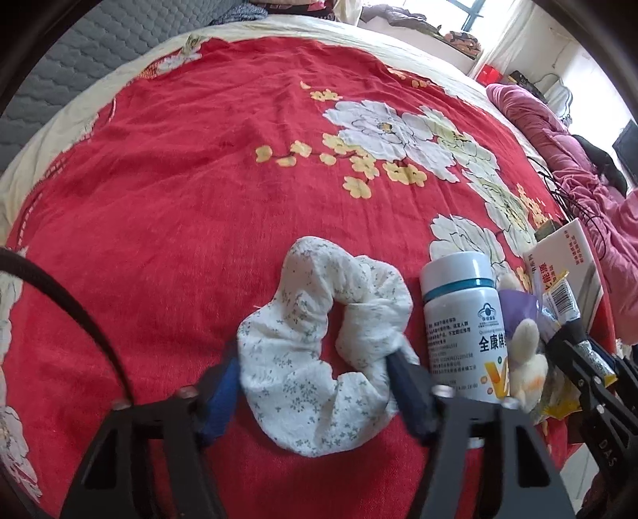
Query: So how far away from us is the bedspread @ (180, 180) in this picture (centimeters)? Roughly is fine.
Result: 14 centimeters
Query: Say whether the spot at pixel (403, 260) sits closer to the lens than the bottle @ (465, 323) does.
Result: No
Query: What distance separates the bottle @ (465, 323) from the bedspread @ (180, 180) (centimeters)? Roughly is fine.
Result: 20 centimeters
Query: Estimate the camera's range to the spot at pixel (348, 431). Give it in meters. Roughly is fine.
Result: 0.09 meters
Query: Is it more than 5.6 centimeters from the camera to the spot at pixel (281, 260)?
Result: Yes
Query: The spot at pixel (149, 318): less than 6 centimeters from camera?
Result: No
